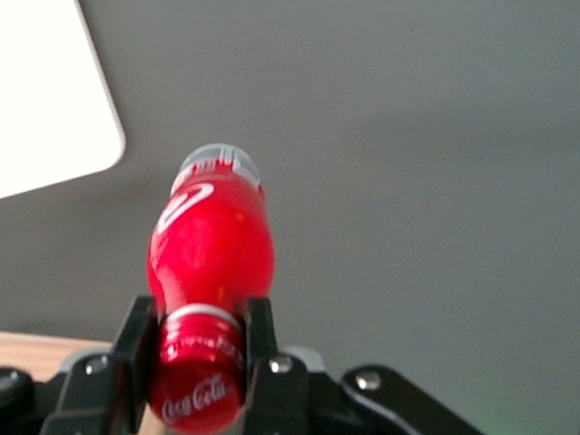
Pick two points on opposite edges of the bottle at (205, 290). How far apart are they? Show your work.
Physical span ≈ 4.3 cm
Endpoints: (150, 290), (268, 290)
Span in the image = 268 − 150 = 118 px
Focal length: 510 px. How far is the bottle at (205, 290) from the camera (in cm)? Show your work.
Depth = focal length × physical span / span in the image = 510 × 4.3 / 118 = 18.6 cm
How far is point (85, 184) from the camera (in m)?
0.564
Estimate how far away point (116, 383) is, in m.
0.108
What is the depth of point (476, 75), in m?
0.537
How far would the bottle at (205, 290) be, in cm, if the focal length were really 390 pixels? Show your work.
Depth = focal length × physical span / span in the image = 390 × 4.3 / 118 = 14.2 cm
